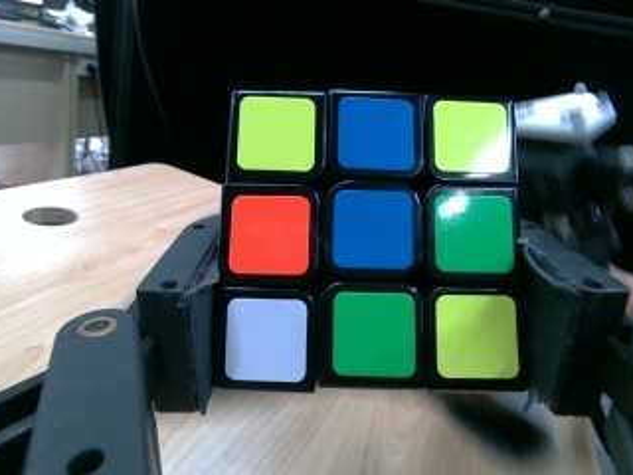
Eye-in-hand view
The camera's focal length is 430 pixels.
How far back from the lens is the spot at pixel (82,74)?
165.5 cm
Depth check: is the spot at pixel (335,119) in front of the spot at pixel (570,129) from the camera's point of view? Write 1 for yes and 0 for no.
1
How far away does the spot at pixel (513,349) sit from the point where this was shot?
8.3 cm
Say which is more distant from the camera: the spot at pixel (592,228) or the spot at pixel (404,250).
the spot at pixel (592,228)
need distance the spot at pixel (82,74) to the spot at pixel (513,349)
195.1 cm
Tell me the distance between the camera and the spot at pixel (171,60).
138.7 cm
